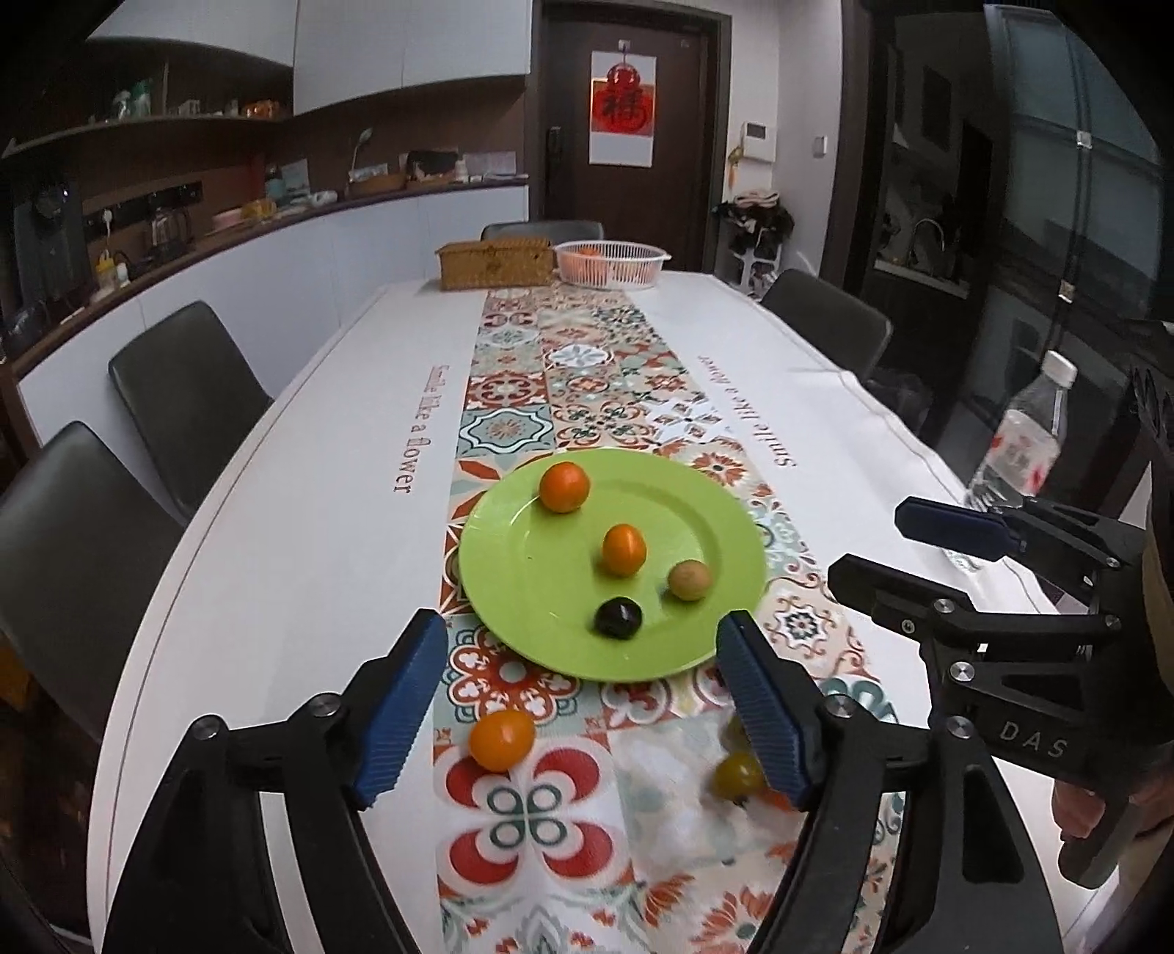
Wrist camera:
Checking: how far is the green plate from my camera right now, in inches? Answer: It's about 12.2 in away.
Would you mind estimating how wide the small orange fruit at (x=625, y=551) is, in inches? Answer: 1.2 in, roughly.
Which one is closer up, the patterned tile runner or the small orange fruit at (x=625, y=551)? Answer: The patterned tile runner is nearer the lens.
